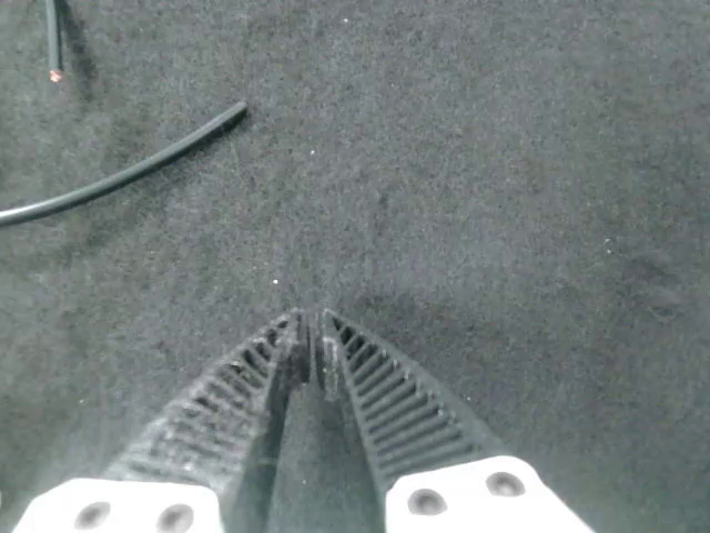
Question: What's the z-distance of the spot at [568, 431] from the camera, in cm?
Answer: That's 13.2 cm.

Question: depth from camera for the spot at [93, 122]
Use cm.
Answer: Depth: 14.4 cm.

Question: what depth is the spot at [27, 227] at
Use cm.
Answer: The spot at [27, 227] sits about 14.0 cm away.

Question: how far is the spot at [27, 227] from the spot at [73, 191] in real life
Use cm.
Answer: I get 1.6 cm.

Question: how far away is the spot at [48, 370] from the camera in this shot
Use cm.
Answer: Depth: 13.5 cm.

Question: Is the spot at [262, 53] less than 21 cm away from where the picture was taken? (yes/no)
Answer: yes

